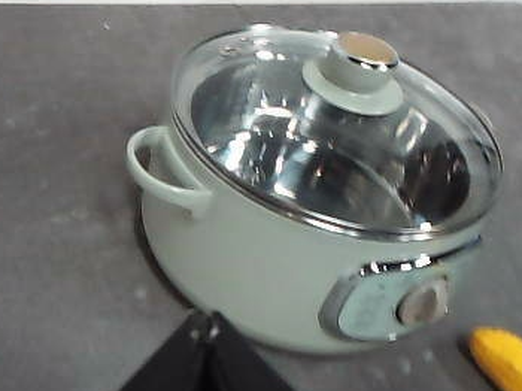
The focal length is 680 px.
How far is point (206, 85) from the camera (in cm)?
49.6
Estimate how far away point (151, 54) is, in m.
0.750
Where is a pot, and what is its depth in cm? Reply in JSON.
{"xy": [315, 223], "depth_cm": 38.7}
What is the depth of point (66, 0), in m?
0.803
